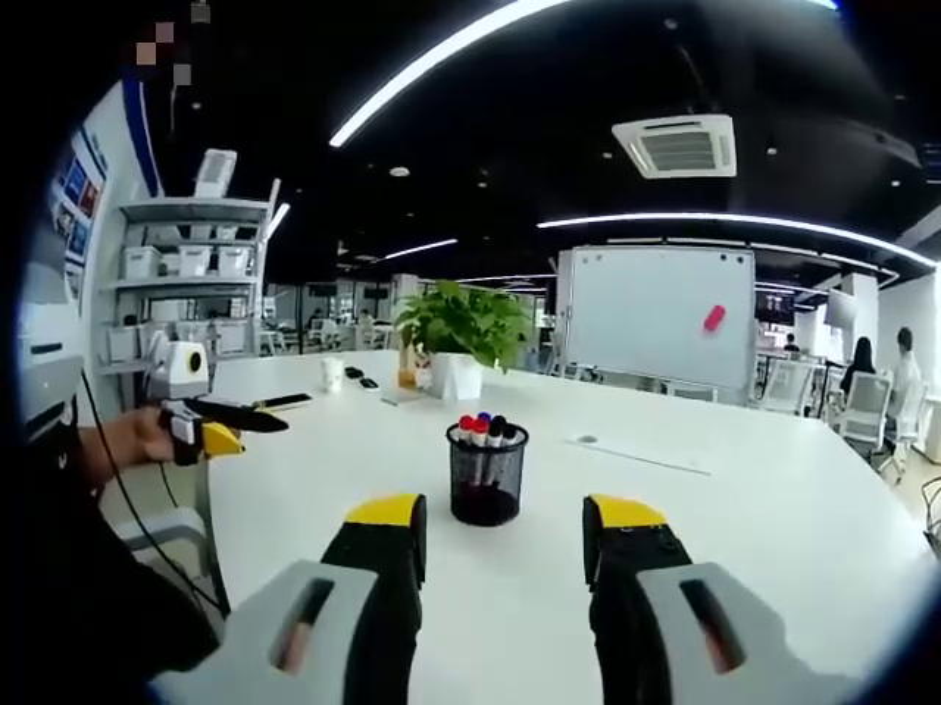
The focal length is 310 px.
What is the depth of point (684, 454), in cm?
48.4
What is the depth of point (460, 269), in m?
5.776
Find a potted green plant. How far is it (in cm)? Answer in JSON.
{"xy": [463, 331], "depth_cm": 76.0}
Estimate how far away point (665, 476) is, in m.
0.410
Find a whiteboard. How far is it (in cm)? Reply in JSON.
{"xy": [659, 316], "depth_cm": 120.5}
